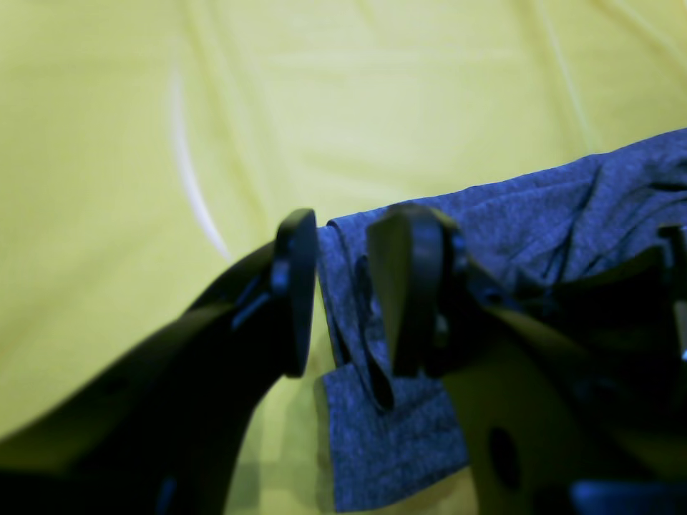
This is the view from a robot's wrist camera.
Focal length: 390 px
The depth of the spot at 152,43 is 21.4 cm.
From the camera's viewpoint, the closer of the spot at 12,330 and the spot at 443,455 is the spot at 12,330.
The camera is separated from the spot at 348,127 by 24.1 cm.
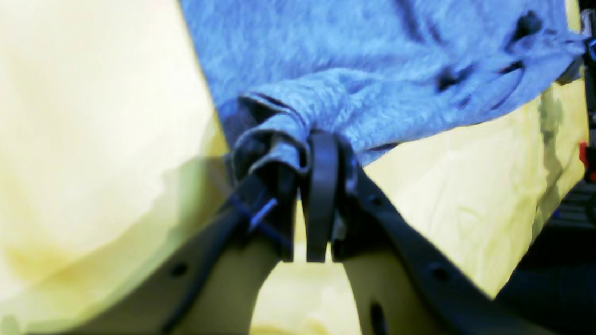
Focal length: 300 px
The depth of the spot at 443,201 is 27.0 cm.
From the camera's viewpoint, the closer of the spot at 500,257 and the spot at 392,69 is the spot at 392,69.
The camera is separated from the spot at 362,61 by 20.4 cm.
